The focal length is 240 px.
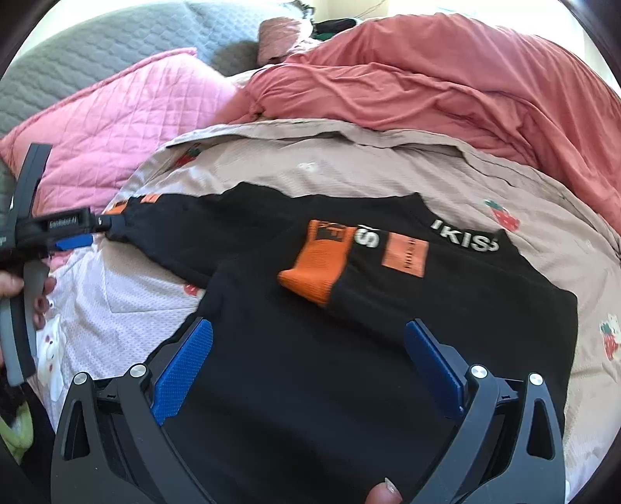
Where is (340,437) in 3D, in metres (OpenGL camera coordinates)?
(0.021, -0.118, -0.120)

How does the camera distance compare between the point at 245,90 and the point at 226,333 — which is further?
the point at 245,90

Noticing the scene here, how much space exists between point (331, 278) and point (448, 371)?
0.139 meters

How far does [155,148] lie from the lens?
16.66 inches

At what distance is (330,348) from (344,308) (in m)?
0.034

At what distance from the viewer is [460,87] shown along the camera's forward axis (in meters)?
0.309

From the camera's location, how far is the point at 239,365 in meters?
0.161

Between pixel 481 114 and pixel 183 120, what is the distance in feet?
2.210

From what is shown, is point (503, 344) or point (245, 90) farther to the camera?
point (245, 90)

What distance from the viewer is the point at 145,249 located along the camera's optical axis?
0.817 ft

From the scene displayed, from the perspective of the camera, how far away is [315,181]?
12.85 inches

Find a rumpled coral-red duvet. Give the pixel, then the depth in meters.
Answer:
(446, 78), 0.324 meters

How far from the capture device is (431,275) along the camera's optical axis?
0.204m

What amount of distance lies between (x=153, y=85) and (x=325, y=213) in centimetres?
60.3

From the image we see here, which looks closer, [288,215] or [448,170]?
[288,215]

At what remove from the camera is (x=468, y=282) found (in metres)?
0.193

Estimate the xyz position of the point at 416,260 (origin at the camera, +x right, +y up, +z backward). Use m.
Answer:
(0.106, -0.005, -0.216)

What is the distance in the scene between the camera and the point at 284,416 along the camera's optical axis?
0.131 meters
